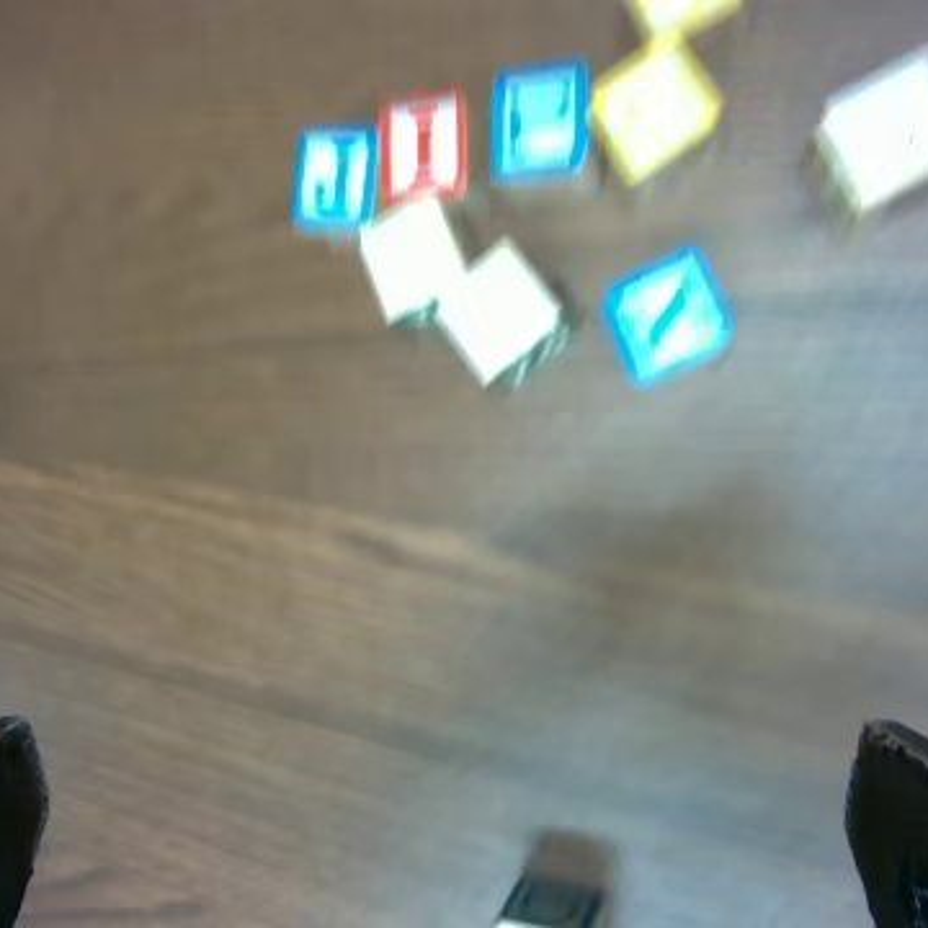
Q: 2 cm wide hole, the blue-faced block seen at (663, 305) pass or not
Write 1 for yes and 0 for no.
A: 0
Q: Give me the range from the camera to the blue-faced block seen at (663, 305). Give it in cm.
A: Depth: 24.4 cm.
